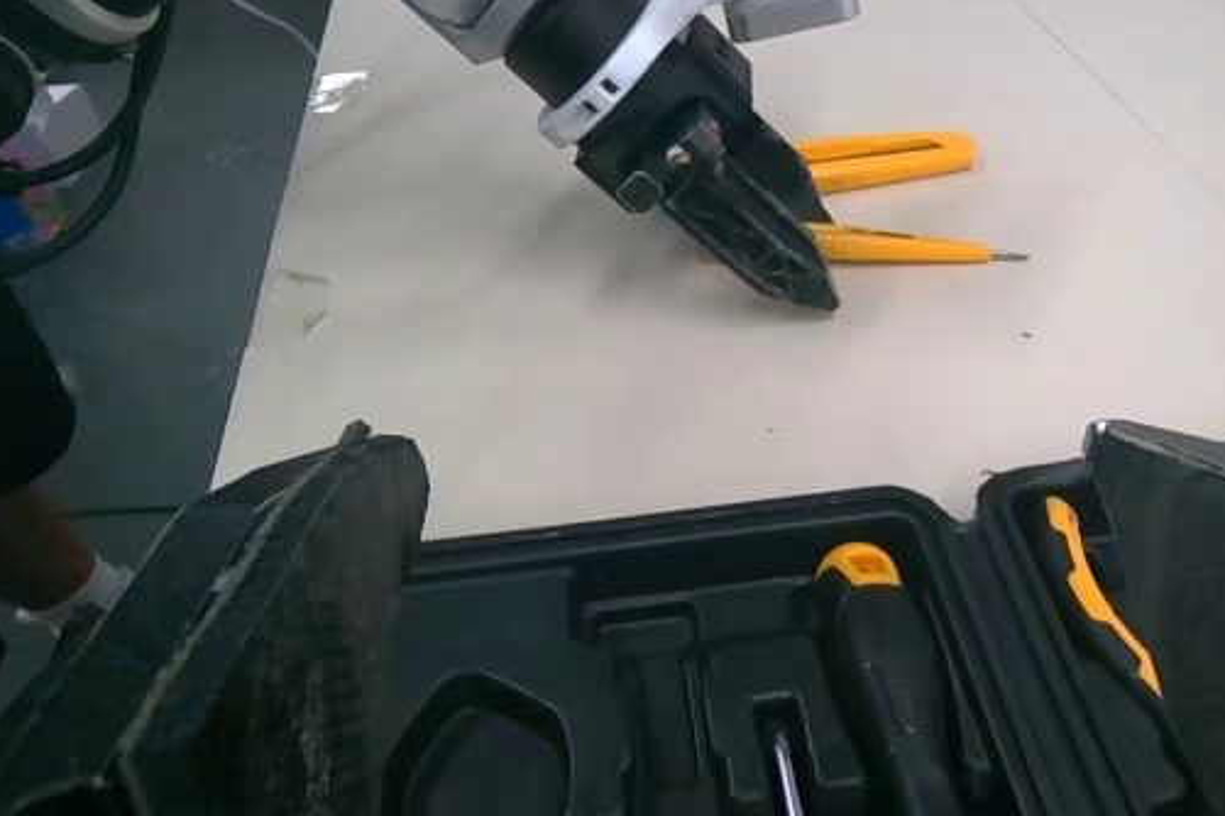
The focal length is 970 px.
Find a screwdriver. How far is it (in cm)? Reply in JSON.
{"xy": [881, 658], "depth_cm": 22.0}
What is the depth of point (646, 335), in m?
0.338
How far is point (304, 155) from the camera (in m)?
0.438
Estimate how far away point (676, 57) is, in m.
0.304
